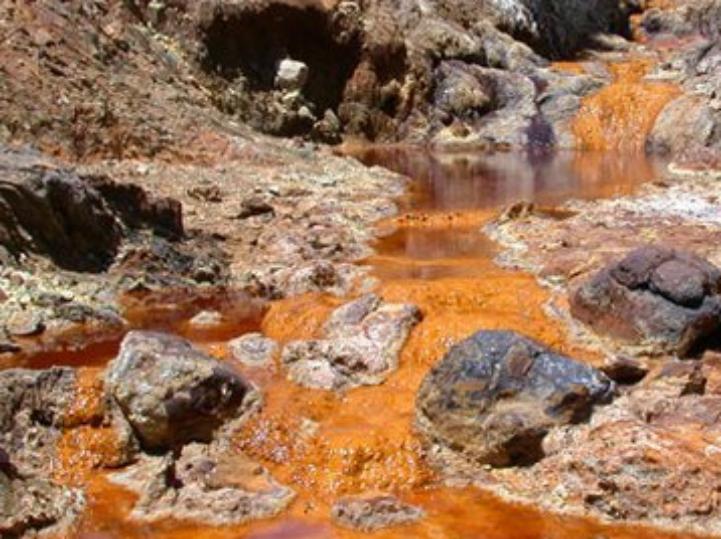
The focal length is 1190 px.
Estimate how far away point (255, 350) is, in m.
6.703
